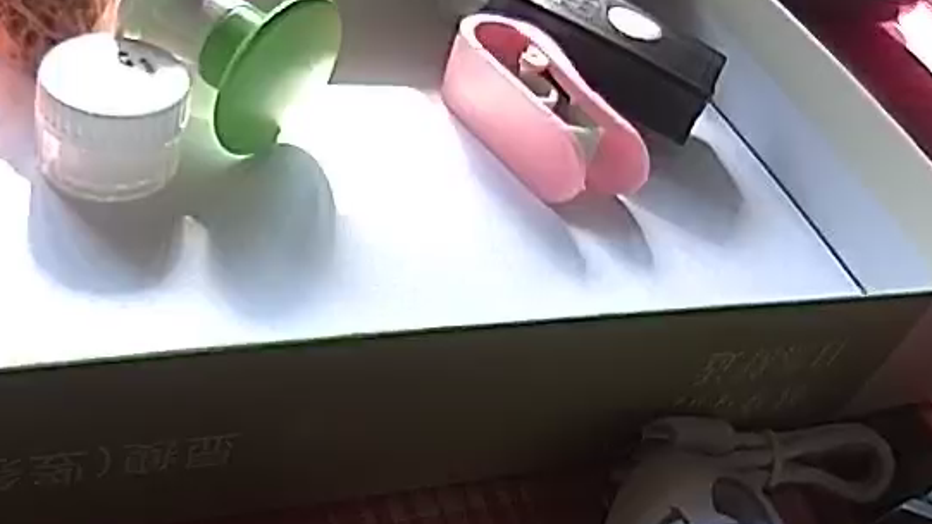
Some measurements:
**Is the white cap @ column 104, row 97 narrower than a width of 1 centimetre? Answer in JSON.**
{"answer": false}

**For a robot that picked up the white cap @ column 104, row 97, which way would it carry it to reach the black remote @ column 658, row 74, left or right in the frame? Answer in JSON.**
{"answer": "right"}

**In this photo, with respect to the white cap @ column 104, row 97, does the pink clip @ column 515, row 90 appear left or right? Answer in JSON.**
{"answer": "right"}

